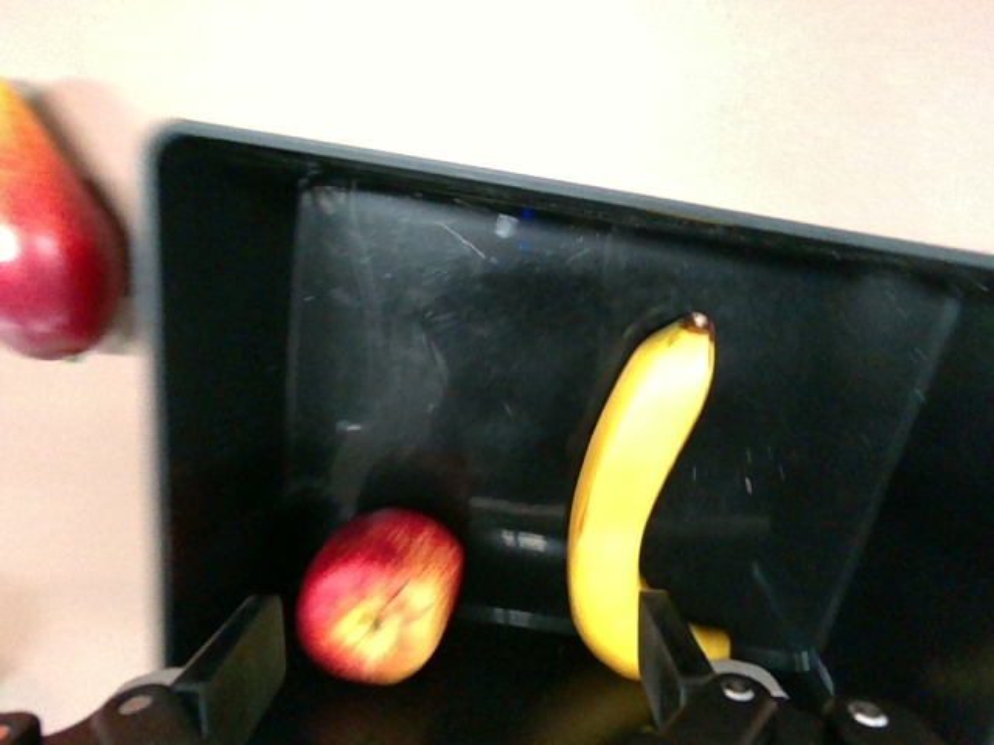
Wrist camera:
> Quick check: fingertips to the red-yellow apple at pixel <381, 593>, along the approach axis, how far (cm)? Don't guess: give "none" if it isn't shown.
9.2 cm
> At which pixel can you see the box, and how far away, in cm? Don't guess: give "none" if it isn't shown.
<219, 390>, 23.3 cm
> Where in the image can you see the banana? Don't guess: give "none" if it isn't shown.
<637, 483>
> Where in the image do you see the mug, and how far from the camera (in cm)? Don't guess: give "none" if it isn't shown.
none
